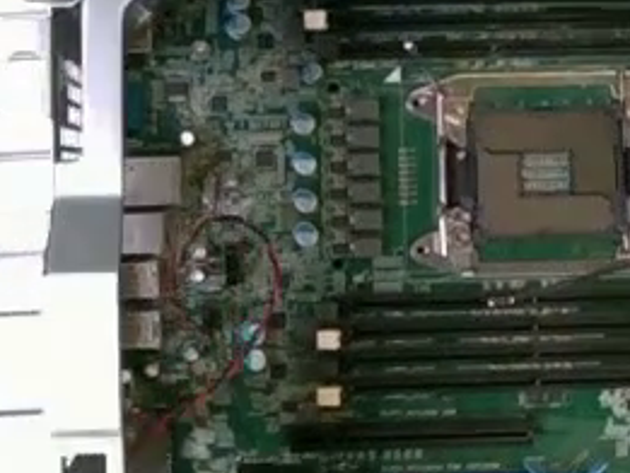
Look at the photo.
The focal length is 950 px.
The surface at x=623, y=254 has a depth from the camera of 14.8 inches.
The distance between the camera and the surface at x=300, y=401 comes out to 14.5 inches.
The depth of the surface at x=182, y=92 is 13.9 inches.
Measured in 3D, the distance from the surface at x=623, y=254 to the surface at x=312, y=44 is 5.6 inches.
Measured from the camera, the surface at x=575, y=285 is 14.8 inches away.
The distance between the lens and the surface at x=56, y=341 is 8.1 inches.
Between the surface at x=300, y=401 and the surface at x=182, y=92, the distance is 4.9 inches.
